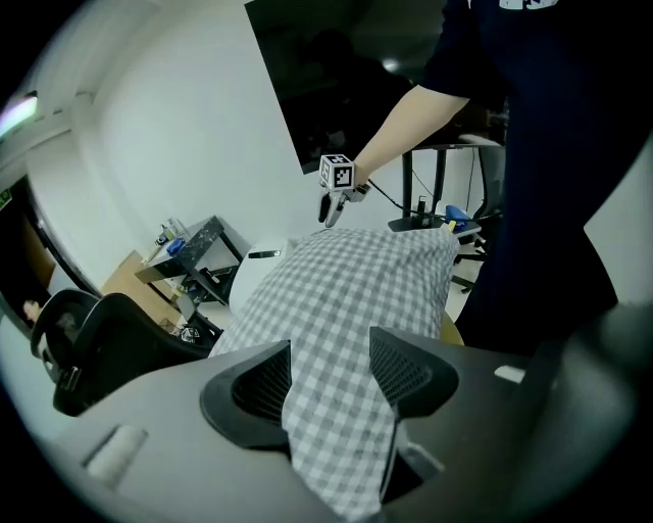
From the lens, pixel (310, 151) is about 46.6 centimeters away.
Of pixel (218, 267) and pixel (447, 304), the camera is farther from pixel (218, 267).
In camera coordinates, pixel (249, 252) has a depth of 112.0 centimeters.
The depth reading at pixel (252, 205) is 103.9 centimeters.
